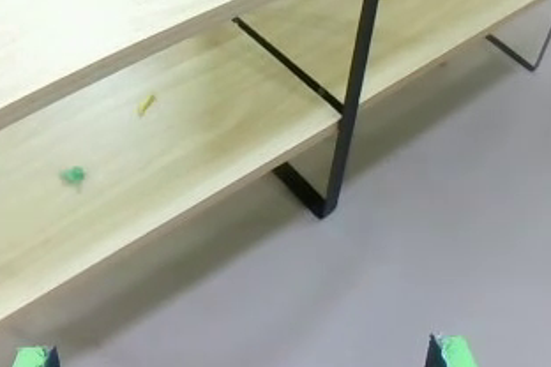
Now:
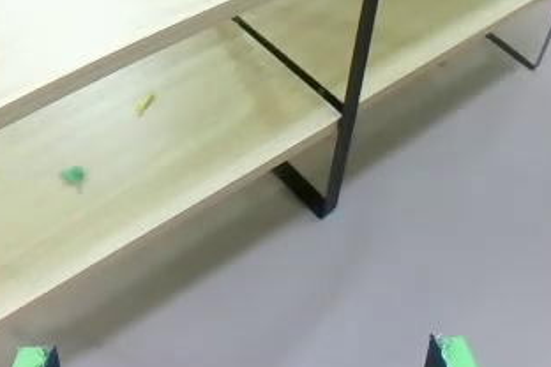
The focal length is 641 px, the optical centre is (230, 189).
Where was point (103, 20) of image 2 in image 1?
[104, 21]
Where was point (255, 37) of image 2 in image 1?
[254, 38]
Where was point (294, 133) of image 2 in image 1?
[294, 134]
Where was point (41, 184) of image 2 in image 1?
[41, 184]
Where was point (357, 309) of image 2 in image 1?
[357, 310]
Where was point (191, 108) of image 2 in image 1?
[191, 109]
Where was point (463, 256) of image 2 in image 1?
[463, 257]
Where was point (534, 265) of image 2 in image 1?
[533, 266]
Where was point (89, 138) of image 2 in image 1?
[89, 139]
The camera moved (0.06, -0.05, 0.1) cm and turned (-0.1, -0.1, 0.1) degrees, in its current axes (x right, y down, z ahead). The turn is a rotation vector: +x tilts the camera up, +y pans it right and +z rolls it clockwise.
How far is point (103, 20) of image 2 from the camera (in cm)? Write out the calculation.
Same point in image 1: (104, 21)
Lens distortion: too large to triangulate
Depth by eye ~ 35.8 cm
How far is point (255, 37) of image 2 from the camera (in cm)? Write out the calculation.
Same point in image 1: (254, 38)
Lens distortion: small
Corrected for the turn = (254, 38) rotated by (0.1, 0.1, -0.1) degrees = (255, 37)
Shift in x = 255 - 255 = 0 px, too small to triangulate
Depth by eye ~ 61.4 cm
